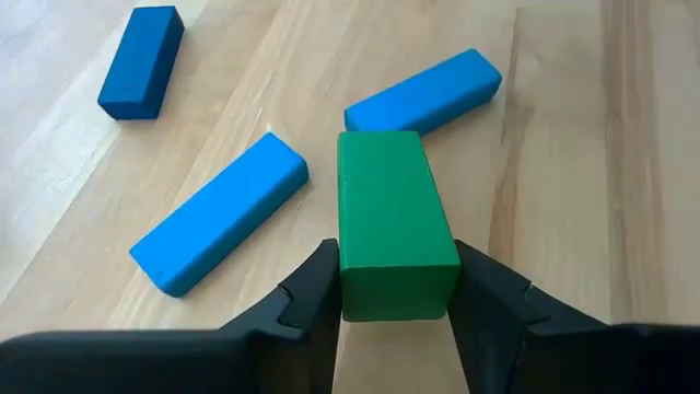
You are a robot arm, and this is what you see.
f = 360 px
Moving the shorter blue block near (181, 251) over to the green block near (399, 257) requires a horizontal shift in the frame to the right.
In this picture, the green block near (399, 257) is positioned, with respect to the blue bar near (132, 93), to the right.
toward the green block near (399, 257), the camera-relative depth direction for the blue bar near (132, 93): closer
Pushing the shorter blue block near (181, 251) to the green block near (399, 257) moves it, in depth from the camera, closer
